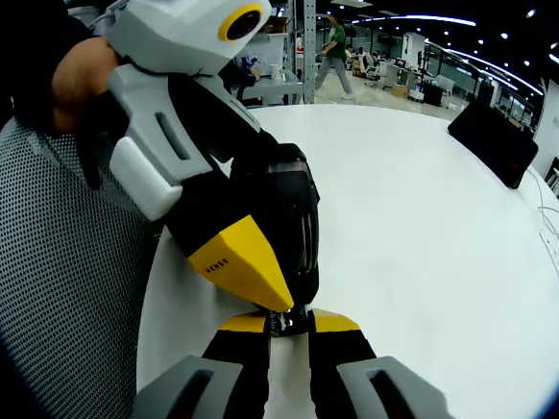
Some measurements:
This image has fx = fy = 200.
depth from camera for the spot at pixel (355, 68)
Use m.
4.110m.

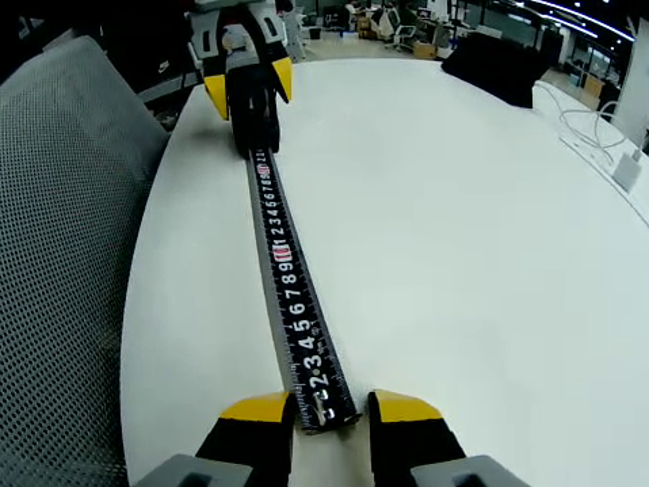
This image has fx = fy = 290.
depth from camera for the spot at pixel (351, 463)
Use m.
0.101m.

